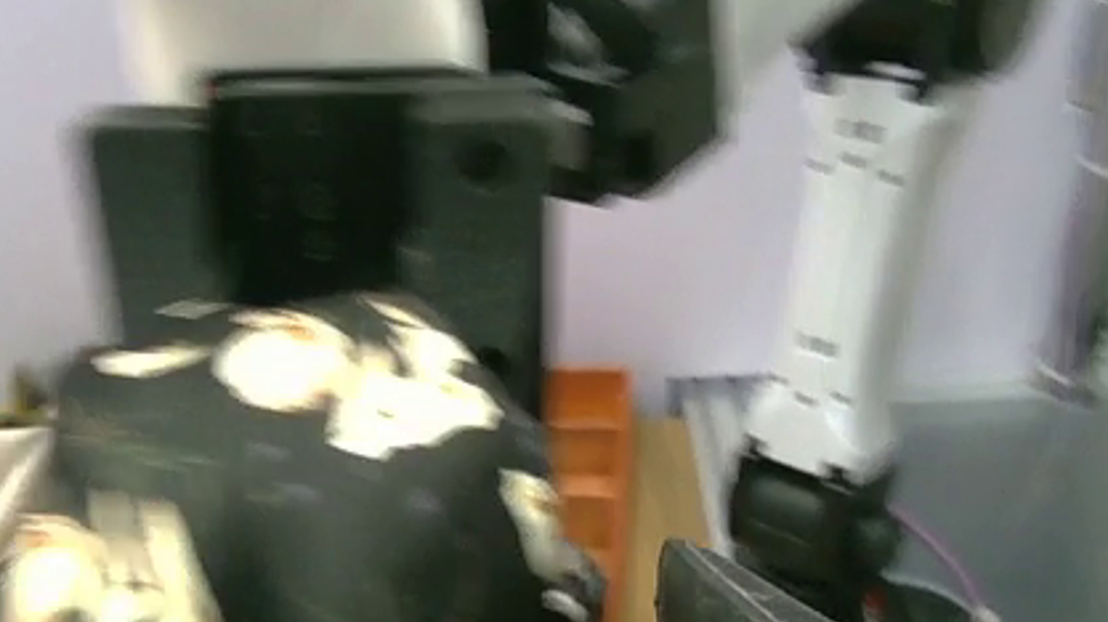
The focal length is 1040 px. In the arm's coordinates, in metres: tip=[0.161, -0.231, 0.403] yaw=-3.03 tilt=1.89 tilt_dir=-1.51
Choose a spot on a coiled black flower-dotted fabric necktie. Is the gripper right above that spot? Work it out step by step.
Coiled black flower-dotted fabric necktie: at (272, 620)
Spot straight below the gripper: (361, 563)
Error right in the picture ≈ -0.006 m
Error up in the picture ≈ -0.032 m
Picture right, in the arm's axes = (cos(yaw), sin(yaw)) = (cos(-3.03), sin(-3.03)) = (-0.994, -0.111)
Picture up, in the arm's axes = (-sin(yaw), cos(yaw)) = (0.111, -0.994)
Move = error right · picture right + error up · picture up = -0.006 · (-0.994, -0.111) + (-0.032) · (0.111, -0.994) = (0.002, 0.032) m
Goal = tip + move = (0.161, -0.231) + (0.002, 0.032) = (0.163, -0.199) m
Length of the move = √(0.002² + 0.032²) = 0.032 m
Lined up (within 0.02 m)? 0.032 ≥ 0.02, so no
